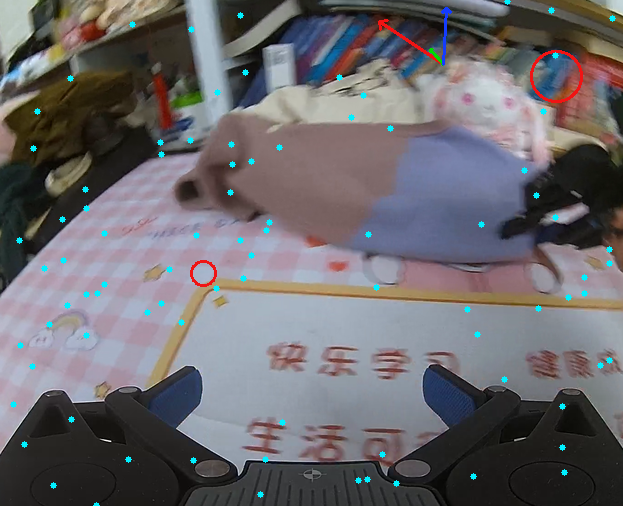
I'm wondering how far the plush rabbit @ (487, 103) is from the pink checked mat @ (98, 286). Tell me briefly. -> About 54.3 cm.
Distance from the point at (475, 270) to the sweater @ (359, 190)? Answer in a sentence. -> It comes to 13.5 cm.
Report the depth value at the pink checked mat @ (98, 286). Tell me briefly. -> Depth: 33.1 cm.
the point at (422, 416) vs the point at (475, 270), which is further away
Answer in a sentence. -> The point at (475, 270) is farther.
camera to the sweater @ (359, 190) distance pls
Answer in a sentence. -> Its depth is about 31.2 cm.
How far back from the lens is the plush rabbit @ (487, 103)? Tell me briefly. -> Depth: 39.7 cm.
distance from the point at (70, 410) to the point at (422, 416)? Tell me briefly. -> About 19.5 cm, straight-line.
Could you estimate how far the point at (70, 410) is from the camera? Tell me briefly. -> Roughly 6.8 cm.
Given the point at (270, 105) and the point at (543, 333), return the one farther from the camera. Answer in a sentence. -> That's the point at (270, 105).
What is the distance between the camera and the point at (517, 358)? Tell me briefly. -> Estimated at 21.9 cm.
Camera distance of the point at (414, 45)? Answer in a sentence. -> I'd estimate 49.4 cm.
